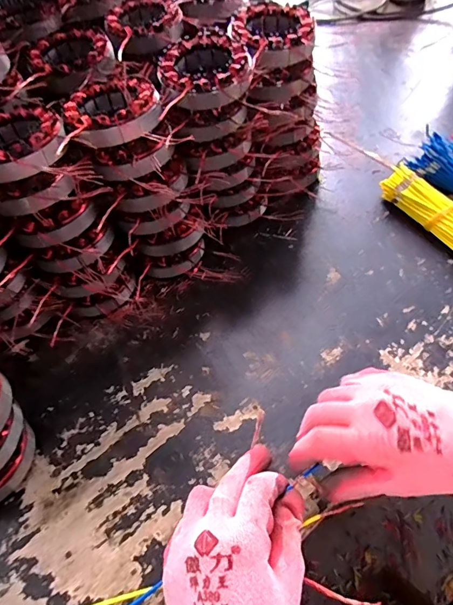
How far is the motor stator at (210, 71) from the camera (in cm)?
39.5
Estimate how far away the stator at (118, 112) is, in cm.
36.8
